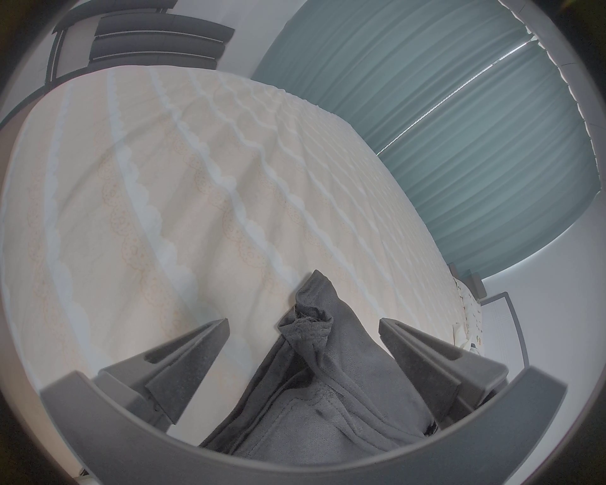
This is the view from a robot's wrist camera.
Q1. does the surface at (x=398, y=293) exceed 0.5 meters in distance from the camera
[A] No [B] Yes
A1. A

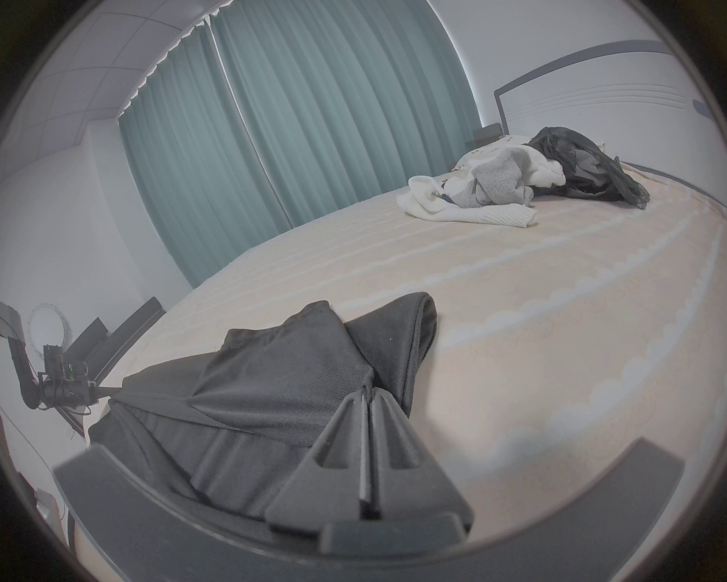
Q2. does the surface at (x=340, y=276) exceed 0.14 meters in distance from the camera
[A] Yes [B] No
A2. A

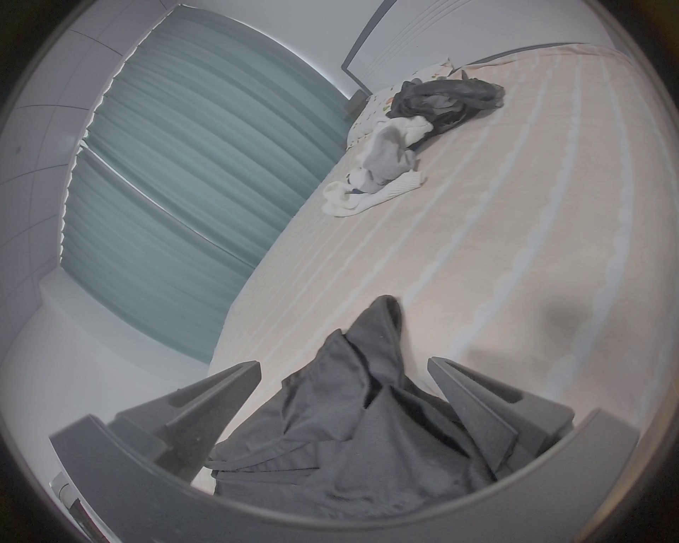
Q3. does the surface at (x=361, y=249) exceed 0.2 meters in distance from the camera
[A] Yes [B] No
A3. A

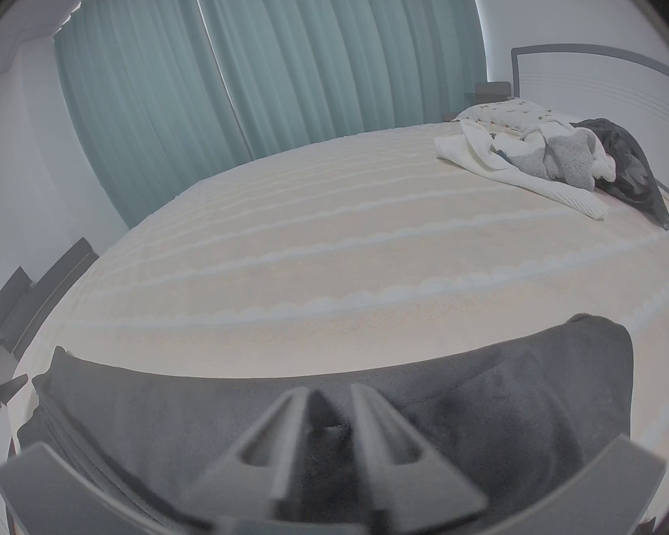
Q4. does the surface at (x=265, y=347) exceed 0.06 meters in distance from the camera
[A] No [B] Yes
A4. B

